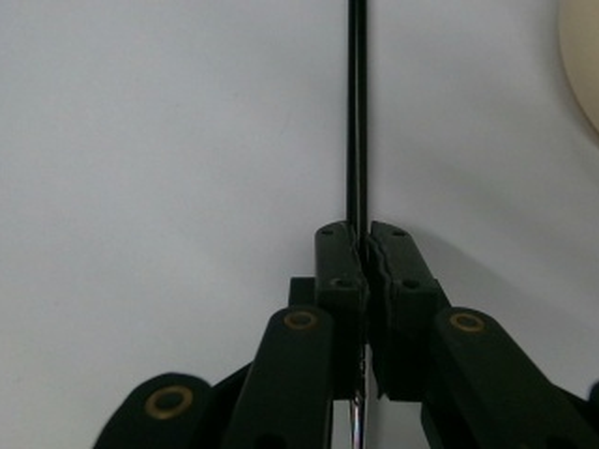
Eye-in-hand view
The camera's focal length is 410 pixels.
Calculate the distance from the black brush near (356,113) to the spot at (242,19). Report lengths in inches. approx. 2.0 in
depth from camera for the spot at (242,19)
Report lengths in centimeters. approx. 13.1 cm
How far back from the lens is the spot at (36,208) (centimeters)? approx. 13.1 cm
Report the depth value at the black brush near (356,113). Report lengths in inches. approx. 4.7 in
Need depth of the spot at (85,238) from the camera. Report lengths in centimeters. approx. 12.6 cm
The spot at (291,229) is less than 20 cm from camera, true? yes
